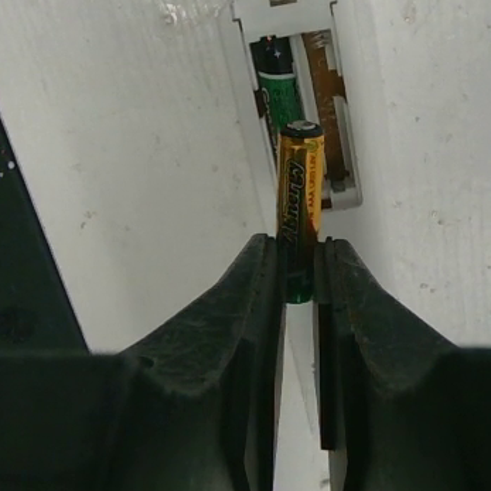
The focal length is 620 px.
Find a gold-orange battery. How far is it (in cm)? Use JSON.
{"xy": [300, 136], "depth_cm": 13.3}
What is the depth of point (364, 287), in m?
0.109
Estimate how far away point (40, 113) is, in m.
0.188
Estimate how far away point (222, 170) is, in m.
0.194
